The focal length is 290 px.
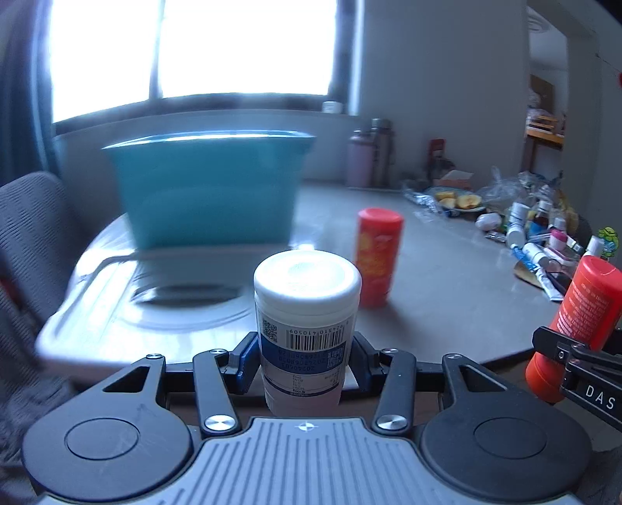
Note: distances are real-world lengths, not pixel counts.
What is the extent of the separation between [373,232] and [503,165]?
120.8cm

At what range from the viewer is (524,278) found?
0.443 meters

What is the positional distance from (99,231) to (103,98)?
22.82 inches

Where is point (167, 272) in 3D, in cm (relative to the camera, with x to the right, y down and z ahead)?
(-18.9, 0.3, 35.9)

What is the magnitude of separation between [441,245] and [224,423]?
1.881ft

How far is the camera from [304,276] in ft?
0.382

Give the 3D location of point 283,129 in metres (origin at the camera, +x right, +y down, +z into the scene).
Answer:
(-0.090, -0.487, 0.926)

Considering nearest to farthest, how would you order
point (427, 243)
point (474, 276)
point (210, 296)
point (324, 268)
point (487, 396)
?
point (487, 396), point (324, 268), point (210, 296), point (474, 276), point (427, 243)

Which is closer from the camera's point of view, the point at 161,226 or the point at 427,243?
the point at 161,226

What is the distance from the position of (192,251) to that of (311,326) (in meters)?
0.350

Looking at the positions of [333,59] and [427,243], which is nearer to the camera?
[427,243]

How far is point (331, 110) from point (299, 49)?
33.4cm

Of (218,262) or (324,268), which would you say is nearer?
(324,268)

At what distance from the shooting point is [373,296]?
13.39 inches

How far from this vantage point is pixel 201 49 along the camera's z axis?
0.848m

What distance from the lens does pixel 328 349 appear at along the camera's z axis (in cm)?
11.7

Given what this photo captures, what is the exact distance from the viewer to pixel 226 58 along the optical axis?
892mm

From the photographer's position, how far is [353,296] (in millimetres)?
114

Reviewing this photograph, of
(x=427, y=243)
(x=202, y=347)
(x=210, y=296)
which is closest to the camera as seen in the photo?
(x=202, y=347)

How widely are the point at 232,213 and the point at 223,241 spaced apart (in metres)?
0.050

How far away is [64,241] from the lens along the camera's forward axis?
2.338 ft

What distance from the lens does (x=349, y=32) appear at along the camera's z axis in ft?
2.828

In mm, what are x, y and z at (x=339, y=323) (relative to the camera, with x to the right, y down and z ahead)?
(12, 21, 114)
